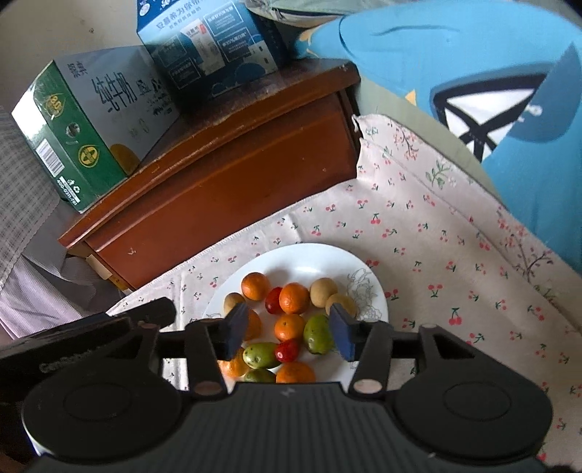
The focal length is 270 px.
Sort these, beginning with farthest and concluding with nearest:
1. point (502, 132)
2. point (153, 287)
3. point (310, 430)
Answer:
point (153, 287)
point (502, 132)
point (310, 430)

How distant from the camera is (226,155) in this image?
32.0 cm

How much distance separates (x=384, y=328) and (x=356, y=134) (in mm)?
322

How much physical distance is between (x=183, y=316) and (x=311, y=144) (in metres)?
0.285

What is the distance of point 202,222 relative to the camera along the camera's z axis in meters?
0.375

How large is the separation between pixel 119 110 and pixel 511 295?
0.503m

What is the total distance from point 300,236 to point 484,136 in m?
0.248

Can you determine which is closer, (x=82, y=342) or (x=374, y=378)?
(x=374, y=378)

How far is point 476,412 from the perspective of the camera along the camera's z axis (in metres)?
0.040

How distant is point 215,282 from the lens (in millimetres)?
354

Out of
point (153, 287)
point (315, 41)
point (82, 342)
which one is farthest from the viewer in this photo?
point (153, 287)

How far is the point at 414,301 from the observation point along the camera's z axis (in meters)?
0.230

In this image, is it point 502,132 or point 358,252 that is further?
point 358,252

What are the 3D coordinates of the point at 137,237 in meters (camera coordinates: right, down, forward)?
(-0.224, -0.010, 0.359)

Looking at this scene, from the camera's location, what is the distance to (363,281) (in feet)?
0.831

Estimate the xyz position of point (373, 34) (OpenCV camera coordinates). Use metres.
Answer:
(0.081, -0.199, 0.189)

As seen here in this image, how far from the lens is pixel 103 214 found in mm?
305

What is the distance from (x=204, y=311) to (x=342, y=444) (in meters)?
0.313

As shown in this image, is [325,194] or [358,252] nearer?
[358,252]

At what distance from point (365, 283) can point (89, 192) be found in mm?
359

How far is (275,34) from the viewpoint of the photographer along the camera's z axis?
15.33 inches

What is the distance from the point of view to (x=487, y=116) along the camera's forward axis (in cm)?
12.4

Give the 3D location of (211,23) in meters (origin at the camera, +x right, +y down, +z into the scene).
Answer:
(-0.137, -0.398, 0.351)
